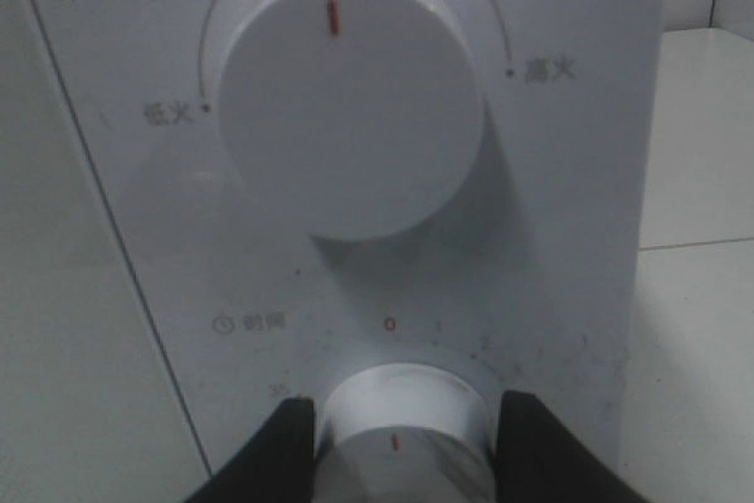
How far back from the lens is the round button at (x=350, y=119)?

About 3.5 inches

According to the camera on the gripper, do we move up or down to point at the round button at (x=350, y=119)?

Up

For alignment with the round button at (x=350, y=119), what lateral step should the arm take?

0.3 inches to the left

